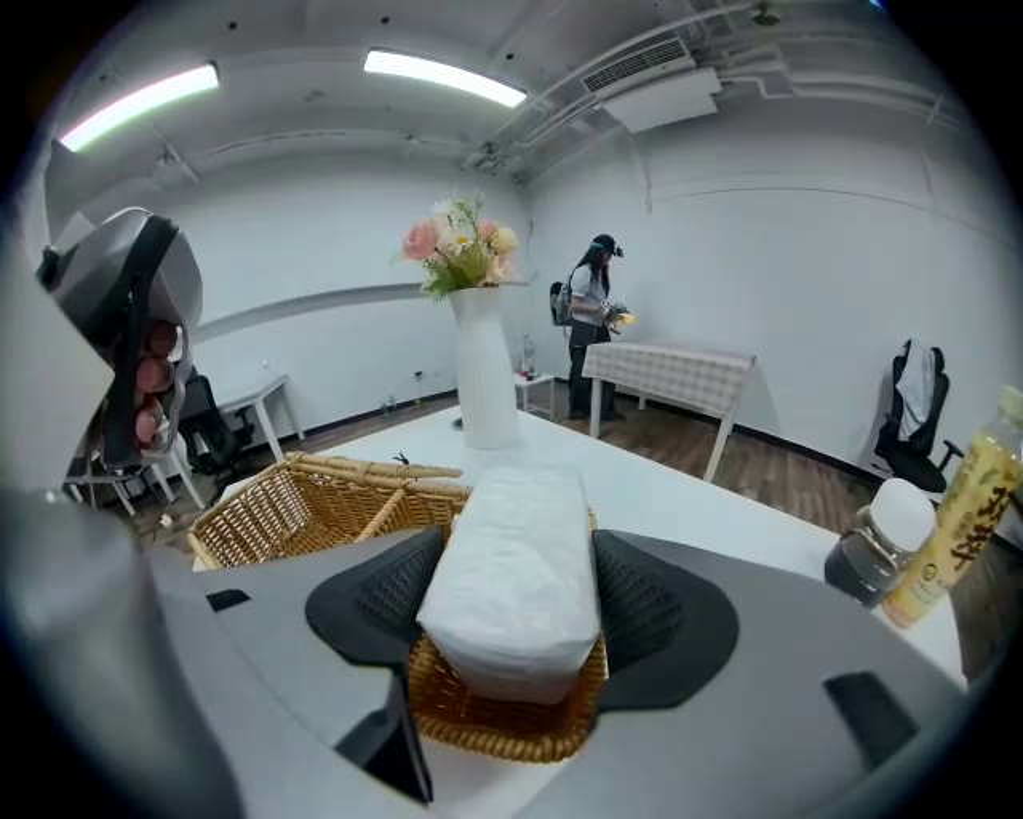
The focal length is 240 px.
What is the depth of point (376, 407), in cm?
262.0
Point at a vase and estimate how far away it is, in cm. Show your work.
Position in the image: (488, 410)
Edge pixels: (474, 287), (492, 448)
Size in pixels = sqrt((492 - 474)**2 + (448 - 287)**2) = 162 px
True size ~ 22.9 cm
Distance from the camera = focal length * true size / size in pixels = 240 * 22.9 / 162 = 33.9 cm
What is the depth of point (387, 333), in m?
2.451
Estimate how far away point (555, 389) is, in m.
3.076
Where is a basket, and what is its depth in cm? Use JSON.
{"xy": [307, 504], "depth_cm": 20.9}
